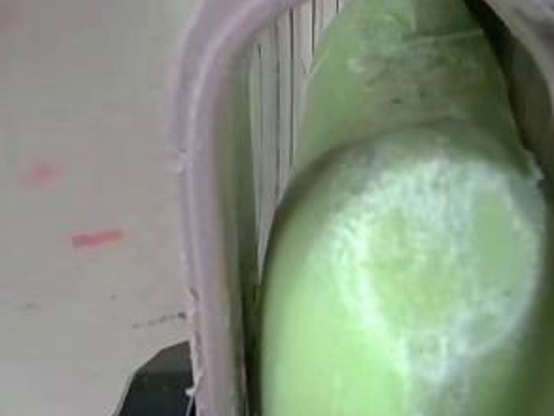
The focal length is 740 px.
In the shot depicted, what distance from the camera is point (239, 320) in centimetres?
6.2

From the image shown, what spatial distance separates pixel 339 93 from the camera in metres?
0.072

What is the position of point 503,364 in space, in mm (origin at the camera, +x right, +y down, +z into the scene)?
(17, 12, 53)

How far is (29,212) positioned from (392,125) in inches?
4.98

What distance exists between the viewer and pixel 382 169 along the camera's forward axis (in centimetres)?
5.7

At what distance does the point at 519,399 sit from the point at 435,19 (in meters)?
0.041

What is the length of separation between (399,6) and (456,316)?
38 mm

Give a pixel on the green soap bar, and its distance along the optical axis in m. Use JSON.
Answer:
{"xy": [415, 392], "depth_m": 0.053}

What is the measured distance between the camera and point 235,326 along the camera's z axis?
6.2cm

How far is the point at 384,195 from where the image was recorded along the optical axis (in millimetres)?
56

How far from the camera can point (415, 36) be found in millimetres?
75

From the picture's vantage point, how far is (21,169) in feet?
0.558

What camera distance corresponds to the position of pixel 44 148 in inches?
6.69

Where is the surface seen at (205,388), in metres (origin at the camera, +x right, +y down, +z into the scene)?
(-0.006, 0.015, 0.061)
